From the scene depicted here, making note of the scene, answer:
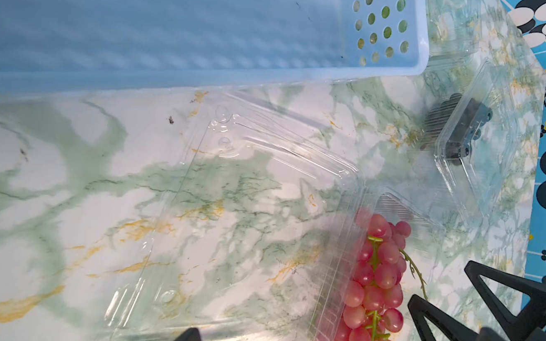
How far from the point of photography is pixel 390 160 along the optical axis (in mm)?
313

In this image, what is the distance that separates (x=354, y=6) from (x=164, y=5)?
156mm

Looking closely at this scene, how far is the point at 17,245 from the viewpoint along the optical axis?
17.6cm

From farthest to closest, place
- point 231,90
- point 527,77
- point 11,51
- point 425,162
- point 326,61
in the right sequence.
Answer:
1. point 527,77
2. point 425,162
3. point 326,61
4. point 231,90
5. point 11,51

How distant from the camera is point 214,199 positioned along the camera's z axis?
0.722 ft

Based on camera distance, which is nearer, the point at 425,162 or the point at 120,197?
the point at 120,197

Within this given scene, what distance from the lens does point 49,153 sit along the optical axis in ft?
0.595

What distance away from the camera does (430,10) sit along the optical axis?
13.51 inches

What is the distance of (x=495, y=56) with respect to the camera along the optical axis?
1.453ft

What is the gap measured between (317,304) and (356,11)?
26.3cm

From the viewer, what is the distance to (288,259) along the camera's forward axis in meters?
0.250

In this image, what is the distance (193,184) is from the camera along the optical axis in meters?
0.213

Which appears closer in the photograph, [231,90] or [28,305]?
[28,305]

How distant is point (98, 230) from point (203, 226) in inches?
2.32

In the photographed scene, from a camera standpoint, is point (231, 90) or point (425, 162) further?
point (425, 162)

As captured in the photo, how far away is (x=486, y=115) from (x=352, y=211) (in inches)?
8.51

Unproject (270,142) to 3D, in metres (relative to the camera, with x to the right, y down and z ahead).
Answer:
(0.000, -0.022, 0.240)

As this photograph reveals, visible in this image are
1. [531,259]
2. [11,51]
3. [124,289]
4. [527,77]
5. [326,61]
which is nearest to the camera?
[11,51]

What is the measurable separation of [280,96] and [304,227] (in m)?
0.111

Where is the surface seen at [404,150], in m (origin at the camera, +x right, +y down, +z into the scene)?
(0.165, -0.024, 0.324)

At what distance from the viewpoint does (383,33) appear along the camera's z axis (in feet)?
0.751

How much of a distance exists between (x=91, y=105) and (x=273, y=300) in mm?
182

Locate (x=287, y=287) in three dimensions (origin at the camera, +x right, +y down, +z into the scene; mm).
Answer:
(15, 99, 250)
